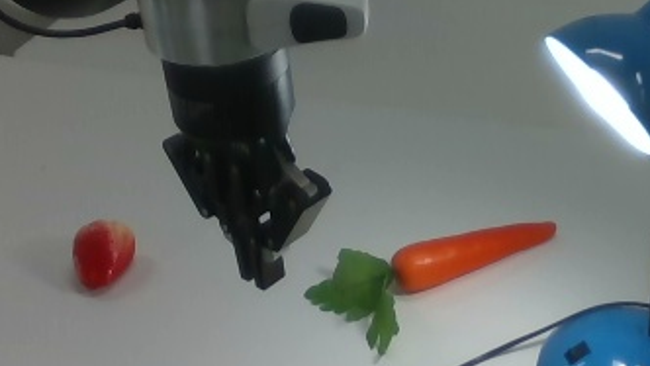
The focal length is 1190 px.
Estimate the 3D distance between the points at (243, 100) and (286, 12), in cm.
6.0
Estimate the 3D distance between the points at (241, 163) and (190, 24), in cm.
10.7
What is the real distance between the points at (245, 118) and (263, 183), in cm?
5.1
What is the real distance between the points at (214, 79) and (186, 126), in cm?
4.2
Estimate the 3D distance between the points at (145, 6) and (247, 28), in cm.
5.8
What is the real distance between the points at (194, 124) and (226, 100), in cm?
2.8
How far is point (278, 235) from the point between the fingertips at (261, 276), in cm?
7.1
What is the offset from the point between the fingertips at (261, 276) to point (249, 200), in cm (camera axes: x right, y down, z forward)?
0.0, -5.3, -6.3
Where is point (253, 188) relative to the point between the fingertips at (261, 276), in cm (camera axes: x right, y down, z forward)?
0.3, -6.0, -6.5
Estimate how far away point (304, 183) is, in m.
0.713
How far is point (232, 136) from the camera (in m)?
0.692
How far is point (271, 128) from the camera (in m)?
0.701
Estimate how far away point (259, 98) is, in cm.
68.7
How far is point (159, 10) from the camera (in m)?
0.650
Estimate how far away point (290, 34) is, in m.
0.664
